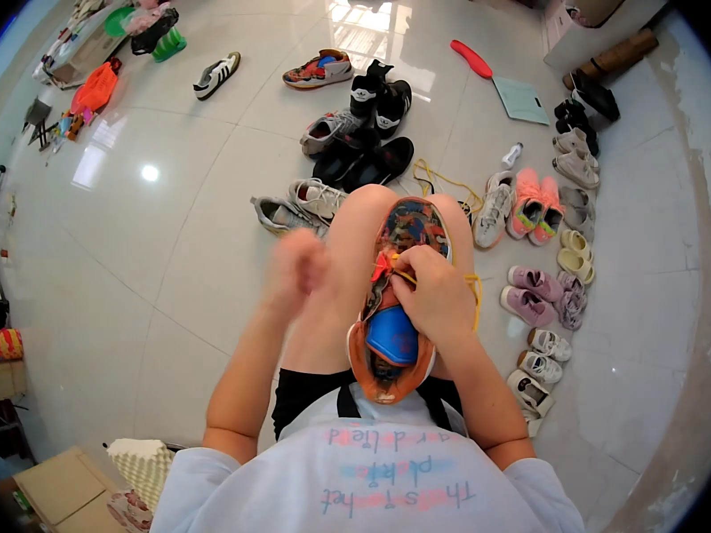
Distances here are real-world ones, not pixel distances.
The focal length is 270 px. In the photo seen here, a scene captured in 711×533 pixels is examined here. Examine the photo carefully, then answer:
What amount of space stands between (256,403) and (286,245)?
0.217m

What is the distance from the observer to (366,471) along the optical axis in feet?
0.714

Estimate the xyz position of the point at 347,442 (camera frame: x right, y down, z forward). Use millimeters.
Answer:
(-8, 185, 244)

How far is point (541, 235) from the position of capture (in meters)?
0.864

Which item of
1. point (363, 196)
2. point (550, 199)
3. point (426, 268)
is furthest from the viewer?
point (550, 199)

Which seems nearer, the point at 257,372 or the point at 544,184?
the point at 257,372

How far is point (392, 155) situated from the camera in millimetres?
801

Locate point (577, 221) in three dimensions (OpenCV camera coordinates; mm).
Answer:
(1064, -217, 972)

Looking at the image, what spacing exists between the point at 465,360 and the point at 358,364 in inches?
5.09

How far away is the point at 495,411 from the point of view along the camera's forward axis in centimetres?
28.7

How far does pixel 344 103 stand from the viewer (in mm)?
955

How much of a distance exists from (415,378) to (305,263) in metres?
0.195

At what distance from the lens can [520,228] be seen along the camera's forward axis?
0.848 meters

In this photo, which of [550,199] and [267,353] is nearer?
[267,353]

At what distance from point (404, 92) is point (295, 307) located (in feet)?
3.051

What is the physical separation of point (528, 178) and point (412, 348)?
0.916 m

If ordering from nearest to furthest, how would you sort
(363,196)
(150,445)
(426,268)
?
(426,268) → (363,196) → (150,445)

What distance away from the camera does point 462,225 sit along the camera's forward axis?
1.358 feet

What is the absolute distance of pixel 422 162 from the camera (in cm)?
92.9

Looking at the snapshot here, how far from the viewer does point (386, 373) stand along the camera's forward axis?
407 millimetres

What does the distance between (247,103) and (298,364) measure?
3.585ft

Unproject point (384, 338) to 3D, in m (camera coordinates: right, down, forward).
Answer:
(0.037, 0.092, 0.338)

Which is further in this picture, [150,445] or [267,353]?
[150,445]
